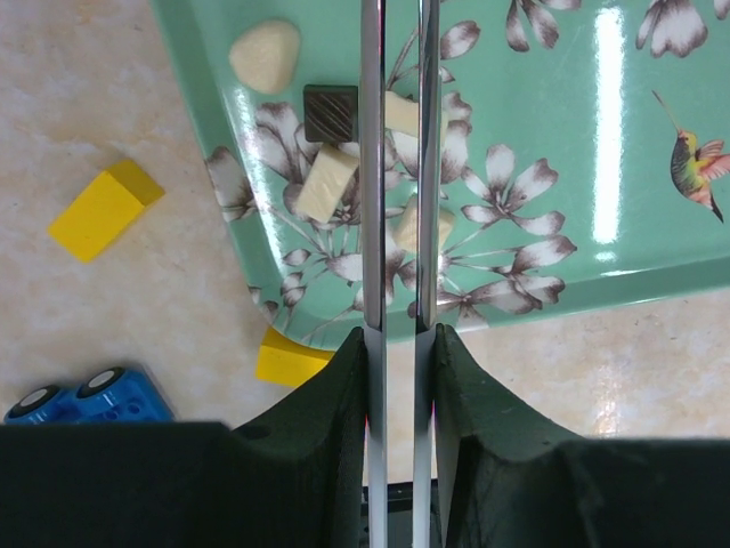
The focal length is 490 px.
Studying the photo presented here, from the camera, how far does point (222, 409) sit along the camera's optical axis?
333 millimetres

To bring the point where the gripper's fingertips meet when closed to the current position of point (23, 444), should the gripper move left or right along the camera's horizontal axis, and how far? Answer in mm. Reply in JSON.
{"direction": "left", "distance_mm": 34}

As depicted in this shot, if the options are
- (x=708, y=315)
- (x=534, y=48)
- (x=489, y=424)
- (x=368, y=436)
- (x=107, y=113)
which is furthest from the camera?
(x=708, y=315)

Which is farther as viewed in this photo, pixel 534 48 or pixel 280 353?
pixel 280 353

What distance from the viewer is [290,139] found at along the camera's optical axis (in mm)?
252

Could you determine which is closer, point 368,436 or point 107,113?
point 368,436

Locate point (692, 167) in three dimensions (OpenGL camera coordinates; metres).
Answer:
(0.171, 0.056, -0.243)

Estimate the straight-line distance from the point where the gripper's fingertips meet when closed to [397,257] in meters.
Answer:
0.129

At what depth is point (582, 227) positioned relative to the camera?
10.24 inches

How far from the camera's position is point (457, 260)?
273mm

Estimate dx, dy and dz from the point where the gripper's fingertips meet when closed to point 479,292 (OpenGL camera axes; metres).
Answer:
(0.055, 0.008, -0.132)

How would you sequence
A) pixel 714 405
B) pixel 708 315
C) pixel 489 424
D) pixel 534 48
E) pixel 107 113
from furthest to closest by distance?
pixel 714 405 → pixel 708 315 → pixel 107 113 → pixel 534 48 → pixel 489 424

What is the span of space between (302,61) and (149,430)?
0.231 metres

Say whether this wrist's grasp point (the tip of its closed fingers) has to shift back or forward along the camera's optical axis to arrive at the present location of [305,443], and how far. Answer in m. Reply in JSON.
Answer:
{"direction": "back", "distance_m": 0.081}

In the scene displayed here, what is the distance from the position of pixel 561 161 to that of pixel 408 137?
80 mm

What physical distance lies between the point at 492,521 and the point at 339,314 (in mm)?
233

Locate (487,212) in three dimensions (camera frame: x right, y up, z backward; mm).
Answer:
(66, 33, -260)

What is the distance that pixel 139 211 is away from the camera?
25.2 cm

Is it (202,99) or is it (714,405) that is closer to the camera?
(202,99)

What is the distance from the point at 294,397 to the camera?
0.308 feet

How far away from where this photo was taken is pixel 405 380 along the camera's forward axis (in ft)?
1.035

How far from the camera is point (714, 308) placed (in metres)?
0.279

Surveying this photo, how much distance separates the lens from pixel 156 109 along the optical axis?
255mm

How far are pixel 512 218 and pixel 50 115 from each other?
0.243 metres

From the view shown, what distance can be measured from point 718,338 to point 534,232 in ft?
0.470

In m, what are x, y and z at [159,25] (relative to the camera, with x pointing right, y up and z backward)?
(-0.090, 0.109, -0.222)
